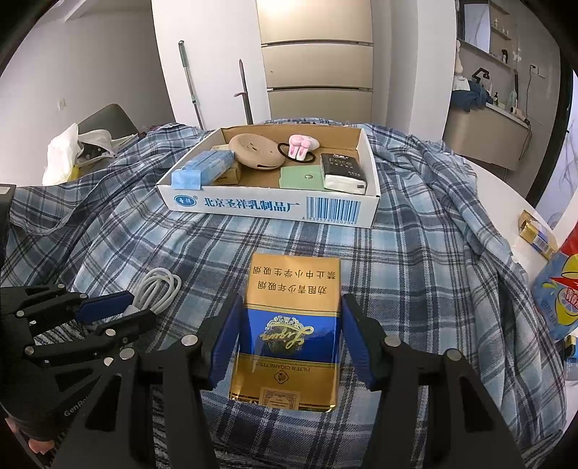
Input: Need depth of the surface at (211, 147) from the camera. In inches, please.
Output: The surface at (211, 147) sits about 12.7 inches away.
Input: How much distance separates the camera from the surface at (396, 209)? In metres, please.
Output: Its depth is about 0.225 metres.
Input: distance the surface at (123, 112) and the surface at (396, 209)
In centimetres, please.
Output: Around 123.5 centimetres, point to point.
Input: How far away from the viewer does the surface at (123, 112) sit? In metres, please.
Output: I'd say 0.738 metres.
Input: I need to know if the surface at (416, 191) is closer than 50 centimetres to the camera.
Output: Yes
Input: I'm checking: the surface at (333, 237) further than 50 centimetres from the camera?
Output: No
